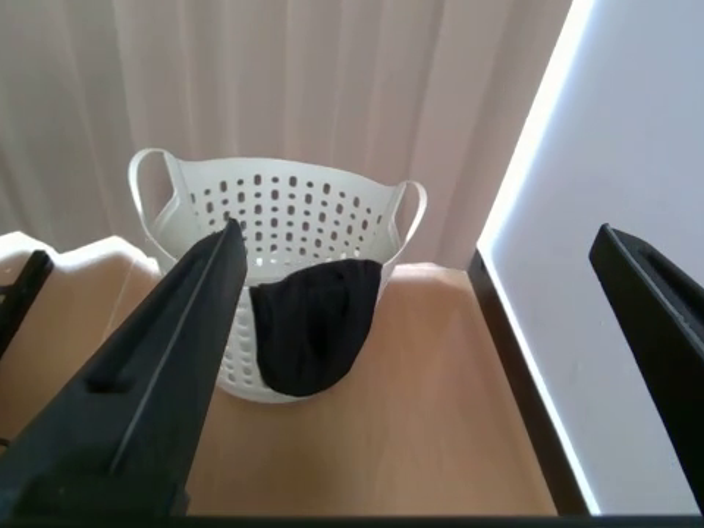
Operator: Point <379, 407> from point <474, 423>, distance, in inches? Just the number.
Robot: 7.4
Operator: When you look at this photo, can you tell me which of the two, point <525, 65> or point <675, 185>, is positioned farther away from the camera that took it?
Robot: point <525, 65>
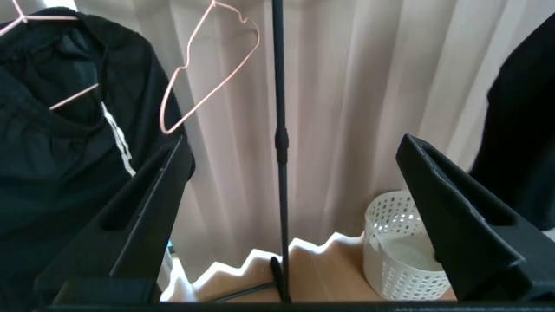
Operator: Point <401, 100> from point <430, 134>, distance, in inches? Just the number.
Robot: 10.0
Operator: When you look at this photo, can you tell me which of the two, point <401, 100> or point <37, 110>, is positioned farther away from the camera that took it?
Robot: point <401, 100>
